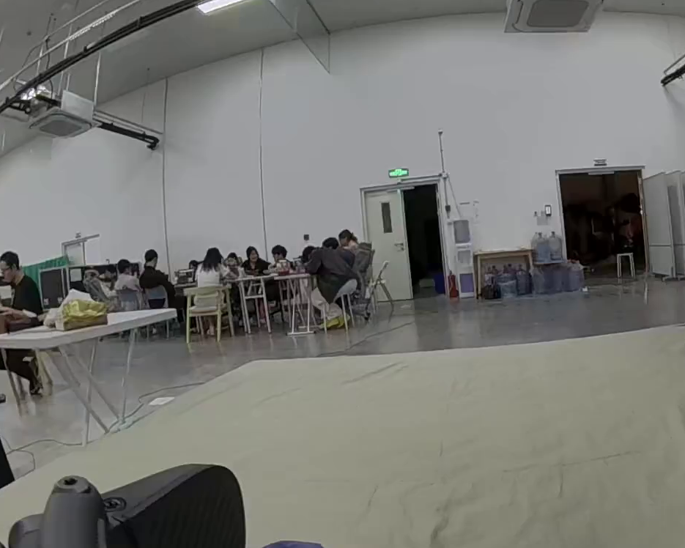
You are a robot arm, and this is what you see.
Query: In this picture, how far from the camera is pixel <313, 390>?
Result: 1.18 meters
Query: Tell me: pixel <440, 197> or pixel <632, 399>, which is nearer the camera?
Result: pixel <632, 399>
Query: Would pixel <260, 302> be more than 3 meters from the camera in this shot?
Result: yes
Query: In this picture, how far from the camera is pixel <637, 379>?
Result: 0.78 meters
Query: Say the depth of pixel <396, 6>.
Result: 6.49 meters
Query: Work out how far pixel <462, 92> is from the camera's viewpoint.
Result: 6.75 meters
